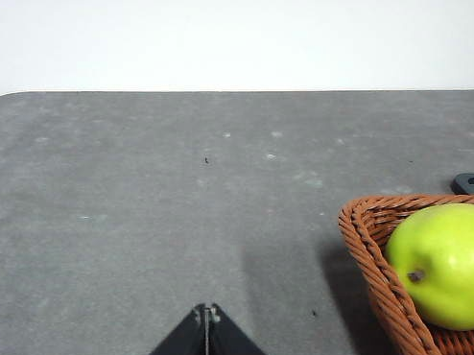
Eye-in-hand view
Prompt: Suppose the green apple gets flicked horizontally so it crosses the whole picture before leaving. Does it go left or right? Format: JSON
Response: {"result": "left"}

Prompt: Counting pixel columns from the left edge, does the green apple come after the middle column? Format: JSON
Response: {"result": "yes"}

